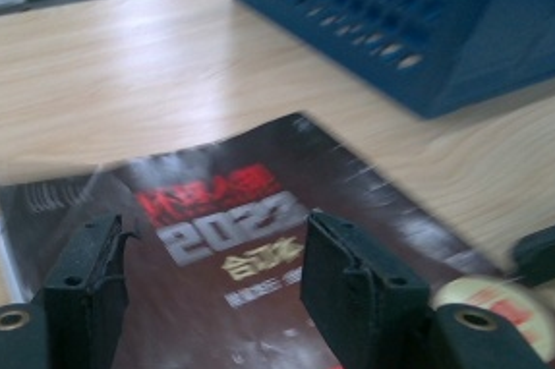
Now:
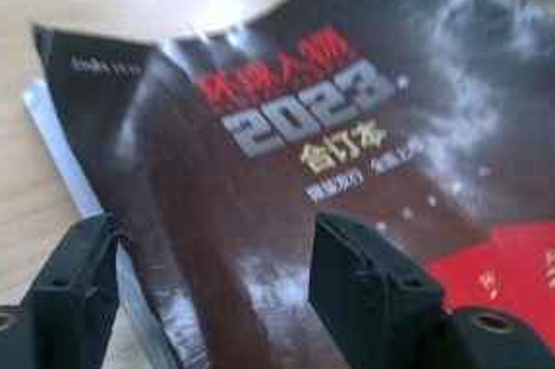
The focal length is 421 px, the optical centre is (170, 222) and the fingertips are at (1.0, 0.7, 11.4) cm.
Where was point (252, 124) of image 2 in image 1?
[184, 235]
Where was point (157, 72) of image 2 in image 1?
[105, 187]
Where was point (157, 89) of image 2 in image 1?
[103, 202]
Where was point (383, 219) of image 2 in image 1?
[294, 325]
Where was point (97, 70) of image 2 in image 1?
[46, 196]
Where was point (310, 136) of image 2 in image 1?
[234, 248]
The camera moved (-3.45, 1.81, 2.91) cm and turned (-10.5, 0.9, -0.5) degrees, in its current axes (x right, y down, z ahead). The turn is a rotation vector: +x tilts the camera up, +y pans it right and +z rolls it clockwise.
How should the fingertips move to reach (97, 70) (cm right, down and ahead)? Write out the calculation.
In image 1: (46, 196)
Lens distortion: small
With the camera's turn undone = (46, 196) rotated by (10.5, -0.9, 0.5) degrees = (36, 115)
Parallax in x = 36 - 97 = -61 px
Pixels from centre = 36 - 170 = -134 px
Depth = (focal length · move right - pixels from centre · move ahead) / parallax = (421 · (-3.45) - (-134) · 2.91) / (-61) = (-1452.45 - (-389.94)) / (-61) = -1062.51 / (-61) = 17.4 cm
Right of the camera = (x - centre x) · depth / focal length = (97 - 170) · 17.4 / 421 = -3.0 cm
Down from the camera = (y - centre y) · depth / focal length = (70 - 222) · 17.4 / 421 = -6.3 cm
Offset = (right, down, depth) - fingertips = (-3.0, -6.3, 17.4) - (1.0, 0.7, 11.4) = (-4.0, -7.0, 6.0) cm
Between the fingers? no
